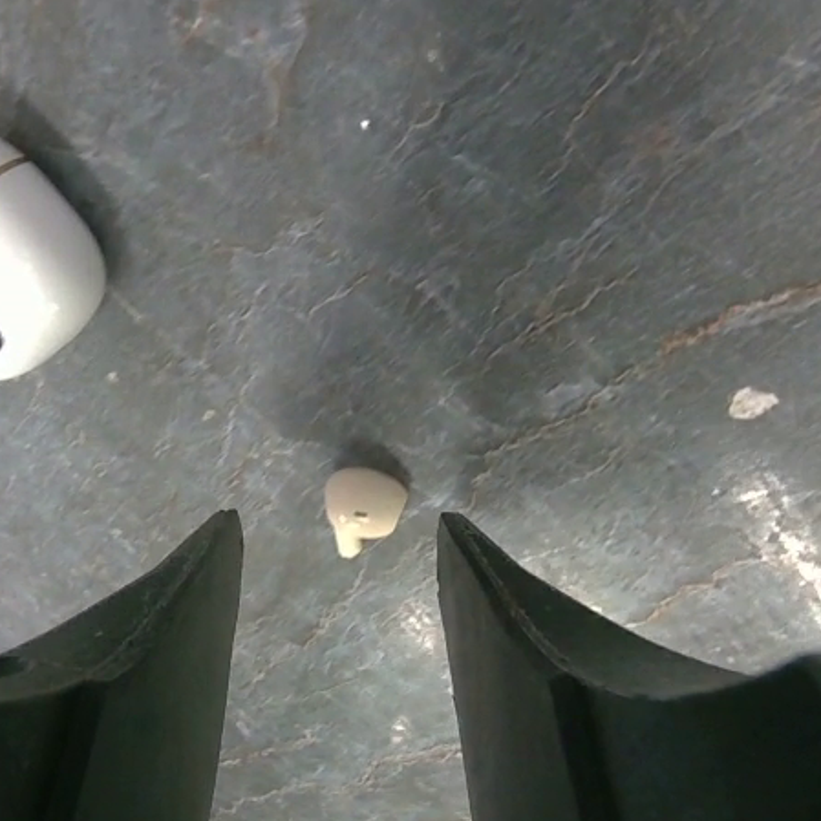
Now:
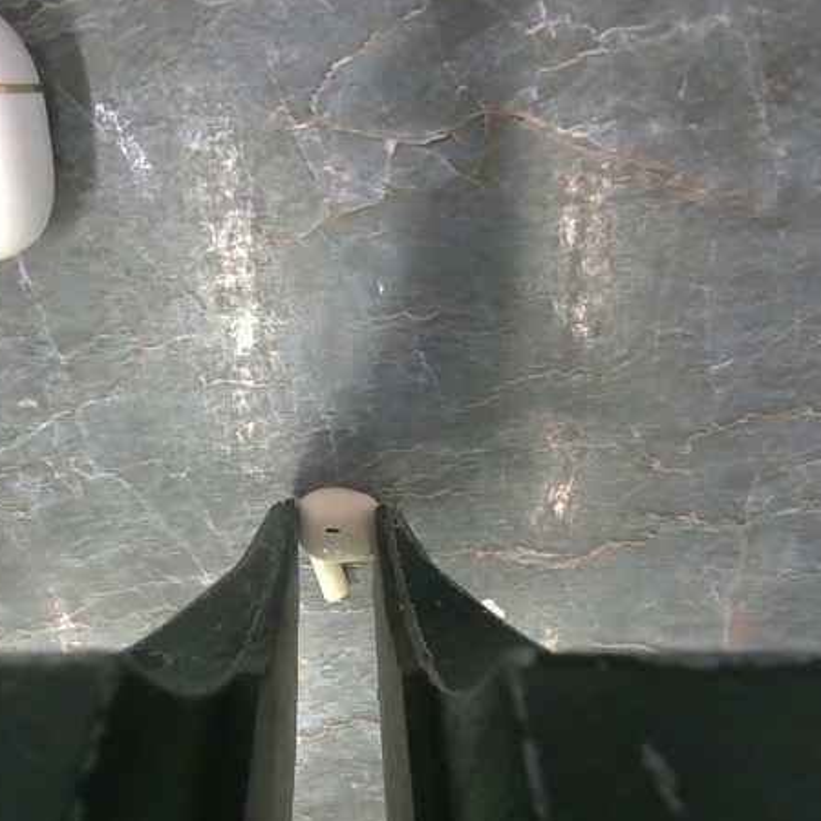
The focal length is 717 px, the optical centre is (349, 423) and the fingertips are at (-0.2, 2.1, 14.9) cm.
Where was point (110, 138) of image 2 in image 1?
[98, 159]
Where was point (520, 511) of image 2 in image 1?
[703, 262]
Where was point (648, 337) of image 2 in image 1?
out of view
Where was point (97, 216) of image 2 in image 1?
[138, 230]
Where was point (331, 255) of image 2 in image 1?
[308, 121]
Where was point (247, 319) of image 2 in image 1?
[292, 237]
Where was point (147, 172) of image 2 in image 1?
[138, 166]
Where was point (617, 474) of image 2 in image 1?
[806, 140]
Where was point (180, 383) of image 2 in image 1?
[288, 331]
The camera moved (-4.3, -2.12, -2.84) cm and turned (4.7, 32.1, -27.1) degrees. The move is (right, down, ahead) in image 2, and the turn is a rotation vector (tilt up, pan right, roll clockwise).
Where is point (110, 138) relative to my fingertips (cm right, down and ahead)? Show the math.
Match in image 1: (98, 159)
Lens distortion: small
Corrected for the turn = (98, 159) rotated by (-4.7, -32.1, 27.1) degrees = (-263, -92)
Shift in x = -263 - 110 = -373 px
Pixels from centre = -263 - 349 = -612 px
Depth = (focal length × move right - pixels from centre × move ahead) / shift = (717 × (-4.3) - (-612) × (-2.84)) / (-373) = (-3083.1 - 1738.08) / (-373) = -4821.18 / (-373) = 12.9 cm
Right of the camera = (x - centre x) × depth / focal length = (110 - 349) × 12.9 / 717 = -4.3 cm
Down from the camera = (y - centre y) × depth / focal length = (138 - 423) × 12.9 / 717 = -5.1 cm
Offset = (right, down, depth) - fingertips = (-4.3, -5.1, 12.9) - (-0.2, 2.1, 14.9) = (-4.1, -7.2, -2.0) cm
Between the fingers? no
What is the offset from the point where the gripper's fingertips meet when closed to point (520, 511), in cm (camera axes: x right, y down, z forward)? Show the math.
Match in image 1: (703, 262)
Lens distortion: small
Corrected for the turn = (703, 262) rotated by (-4.7, -32.1, 27.1) degrees = (304, 405)
Shift in x = 304 - 520 = -216 px
Pixels from centre = 304 - 349 = -45 px
Depth = (focal length × move right - pixels from centre × move ahead) / shift = (717 × (-4.3) - (-45) × (-2.84)) / (-216) = (-3083.1 - 127.8) / (-216) = -3210.9 / (-216) = 14.9 cm
Right of the camera = (x - centre x) × depth / focal length = (520 - 349) × 14.9 / 717 = 3.6 cm
Down from the camera = (y - centre y) × depth / focal length = (511 - 423) × 14.9 / 717 = 1.8 cm
Offset = (right, down, depth) - fingertips = (3.6, 1.8, 14.9) - (-0.2, 2.1, 14.9) = (3.8, -0.3, 0.0) cm
Between the fingers? maybe
